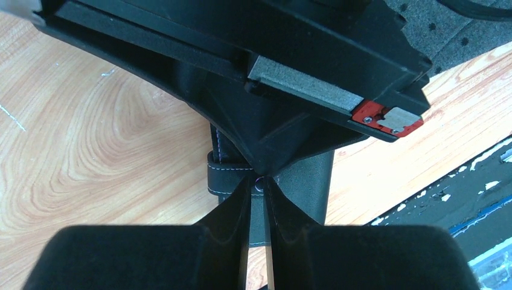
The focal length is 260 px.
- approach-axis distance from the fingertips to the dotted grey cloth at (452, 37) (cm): 6.6
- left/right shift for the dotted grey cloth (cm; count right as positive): 11.2
